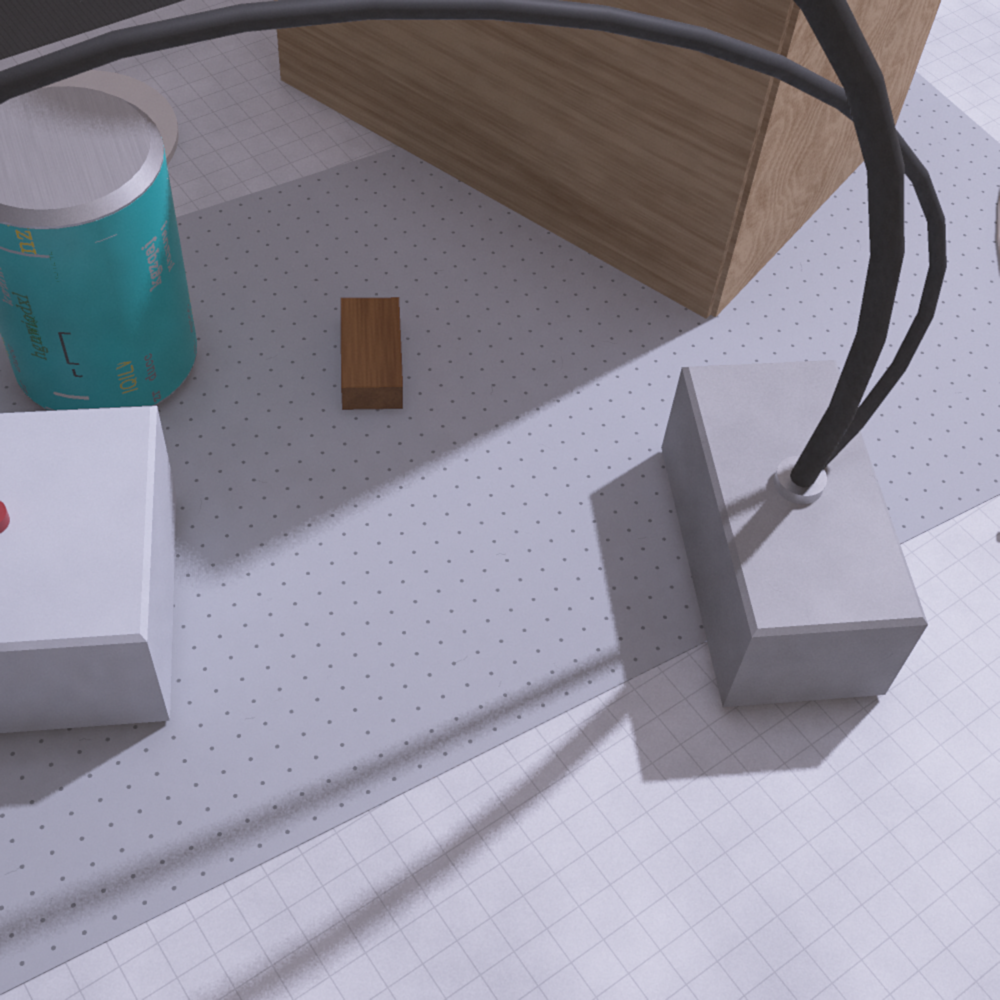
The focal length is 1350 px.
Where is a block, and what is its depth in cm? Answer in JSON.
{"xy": [371, 353], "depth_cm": 55.2}
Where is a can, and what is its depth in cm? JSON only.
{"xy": [90, 254], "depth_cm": 46.8}
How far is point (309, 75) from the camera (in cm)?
65.9
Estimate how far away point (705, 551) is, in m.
0.490
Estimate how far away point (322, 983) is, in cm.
41.7
